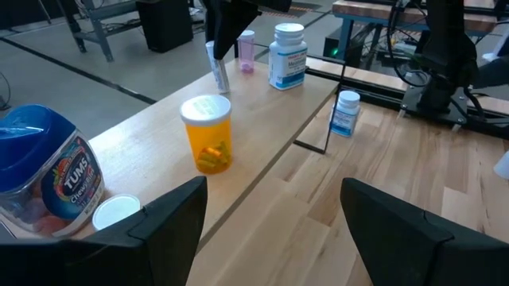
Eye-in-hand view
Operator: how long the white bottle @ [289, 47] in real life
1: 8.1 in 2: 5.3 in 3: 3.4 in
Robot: 3
